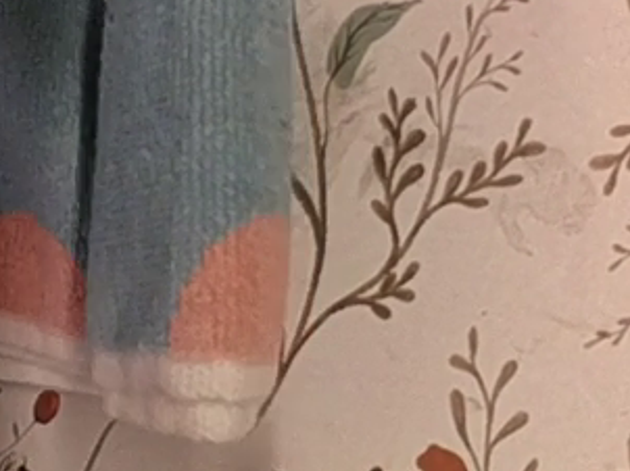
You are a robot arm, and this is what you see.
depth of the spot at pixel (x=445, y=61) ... 14.9 cm
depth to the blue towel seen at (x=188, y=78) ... 10.8 cm
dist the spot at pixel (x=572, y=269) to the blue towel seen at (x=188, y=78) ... 8.8 cm
